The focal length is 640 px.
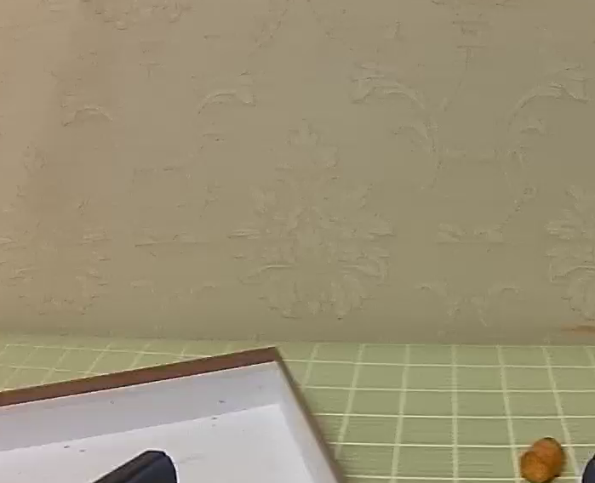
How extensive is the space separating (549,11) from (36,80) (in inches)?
17.84

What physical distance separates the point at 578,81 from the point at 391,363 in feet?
0.899

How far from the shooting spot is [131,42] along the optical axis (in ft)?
1.724

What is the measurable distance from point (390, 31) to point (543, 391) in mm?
302

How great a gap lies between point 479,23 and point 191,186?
10.90 inches

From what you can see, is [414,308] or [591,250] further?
[414,308]

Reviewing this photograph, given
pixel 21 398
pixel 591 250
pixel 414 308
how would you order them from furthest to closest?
pixel 414 308, pixel 591 250, pixel 21 398

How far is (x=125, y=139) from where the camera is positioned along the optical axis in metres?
0.552

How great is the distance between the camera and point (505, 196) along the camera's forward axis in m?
0.499

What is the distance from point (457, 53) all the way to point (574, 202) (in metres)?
0.155

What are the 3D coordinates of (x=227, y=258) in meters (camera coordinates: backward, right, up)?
(-0.564, -0.062, -0.014)

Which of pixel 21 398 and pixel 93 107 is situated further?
pixel 93 107

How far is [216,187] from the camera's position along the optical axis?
549 millimetres

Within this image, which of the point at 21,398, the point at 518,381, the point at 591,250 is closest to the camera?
the point at 21,398

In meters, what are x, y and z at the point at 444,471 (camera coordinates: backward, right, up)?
(-0.361, 0.088, -0.140)

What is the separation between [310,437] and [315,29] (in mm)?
316

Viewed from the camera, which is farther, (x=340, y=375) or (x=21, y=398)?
(x=340, y=375)

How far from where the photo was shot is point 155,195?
56.2 centimetres

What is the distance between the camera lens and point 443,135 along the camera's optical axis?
496 mm

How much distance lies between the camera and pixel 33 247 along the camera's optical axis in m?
0.603

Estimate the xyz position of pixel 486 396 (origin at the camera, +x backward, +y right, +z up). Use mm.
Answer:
(-436, 136, -112)

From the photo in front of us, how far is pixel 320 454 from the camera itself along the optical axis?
32.8 cm

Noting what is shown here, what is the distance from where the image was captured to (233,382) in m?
0.439
